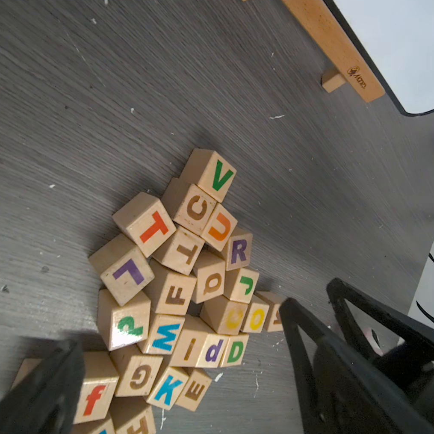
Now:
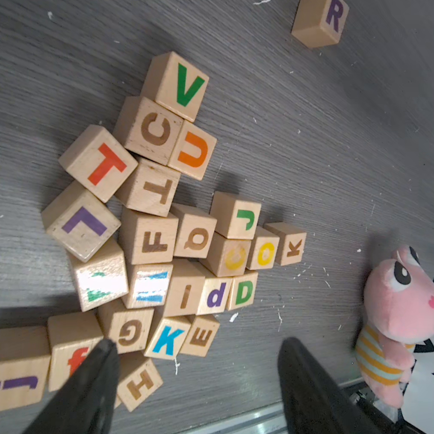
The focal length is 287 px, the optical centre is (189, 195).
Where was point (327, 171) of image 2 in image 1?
[309, 252]
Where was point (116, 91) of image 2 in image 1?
[164, 169]
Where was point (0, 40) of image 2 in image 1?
[94, 123]
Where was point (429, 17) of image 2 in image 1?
[392, 141]
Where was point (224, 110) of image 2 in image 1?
[239, 193]
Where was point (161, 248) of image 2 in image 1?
[180, 302]
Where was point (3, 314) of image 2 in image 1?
[34, 345]
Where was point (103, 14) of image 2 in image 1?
[167, 113]
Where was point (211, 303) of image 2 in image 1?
[208, 358]
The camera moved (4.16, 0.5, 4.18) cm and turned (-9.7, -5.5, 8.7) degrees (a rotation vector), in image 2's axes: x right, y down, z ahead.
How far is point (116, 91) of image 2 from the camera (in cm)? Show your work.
Match in image 1: (164, 169)
Lens distortion: small, but non-square pixels can throw off triangulation
Depth by eye ≈ 17.9 cm
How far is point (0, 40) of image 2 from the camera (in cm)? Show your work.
Match in image 1: (94, 123)
Lens distortion: small, but non-square pixels can throw off triangulation
Depth by eye ≈ 14.3 cm
